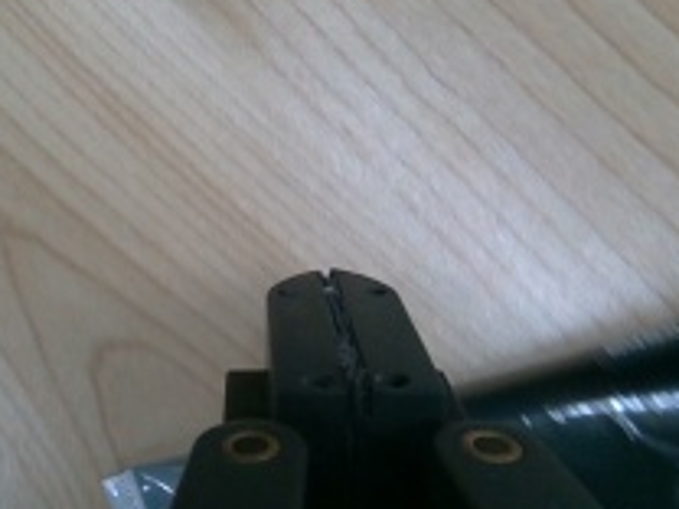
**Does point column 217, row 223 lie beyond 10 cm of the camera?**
yep

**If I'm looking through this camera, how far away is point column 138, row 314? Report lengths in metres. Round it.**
0.12 m

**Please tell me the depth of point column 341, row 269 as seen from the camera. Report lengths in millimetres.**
125 mm

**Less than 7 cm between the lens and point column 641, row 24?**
nope

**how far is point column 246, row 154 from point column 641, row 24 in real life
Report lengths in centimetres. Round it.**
7 cm

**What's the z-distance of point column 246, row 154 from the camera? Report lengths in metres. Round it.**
0.13 m

